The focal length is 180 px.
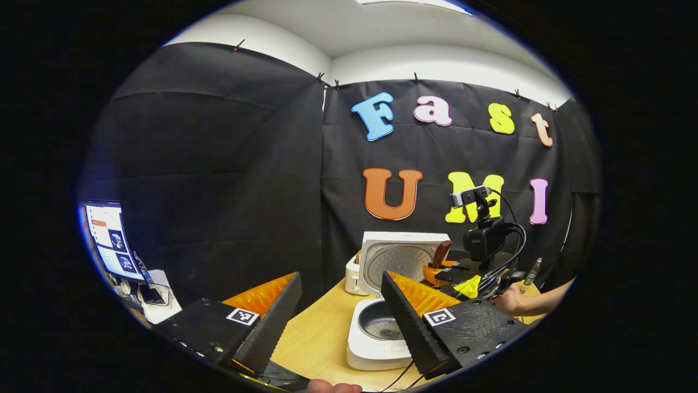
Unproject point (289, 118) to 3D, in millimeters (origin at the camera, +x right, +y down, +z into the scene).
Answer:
(-295, -441, 759)

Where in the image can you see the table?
(321, 338)

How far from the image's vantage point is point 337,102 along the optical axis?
971mm

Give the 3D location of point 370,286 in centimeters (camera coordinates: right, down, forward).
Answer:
(6.1, 29.5, 44.0)

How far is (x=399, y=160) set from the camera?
89.7 centimetres

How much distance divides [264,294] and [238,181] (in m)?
0.640

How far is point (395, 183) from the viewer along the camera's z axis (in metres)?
0.900

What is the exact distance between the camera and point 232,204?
0.575m

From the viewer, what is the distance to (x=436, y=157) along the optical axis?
834mm

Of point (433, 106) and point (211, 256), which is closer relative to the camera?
point (211, 256)

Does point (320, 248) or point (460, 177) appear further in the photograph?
point (320, 248)

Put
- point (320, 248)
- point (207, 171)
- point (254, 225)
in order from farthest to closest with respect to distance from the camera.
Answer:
1. point (320, 248)
2. point (254, 225)
3. point (207, 171)

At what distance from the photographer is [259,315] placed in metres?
0.065

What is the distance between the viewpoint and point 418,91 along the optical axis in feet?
2.737

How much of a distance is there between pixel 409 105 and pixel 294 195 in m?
0.867

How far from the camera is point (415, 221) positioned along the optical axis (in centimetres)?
85.8

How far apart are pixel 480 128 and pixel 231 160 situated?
49.18 inches

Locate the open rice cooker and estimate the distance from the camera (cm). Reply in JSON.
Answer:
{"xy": [379, 327], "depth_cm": 38.0}

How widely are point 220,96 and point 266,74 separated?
0.290 metres
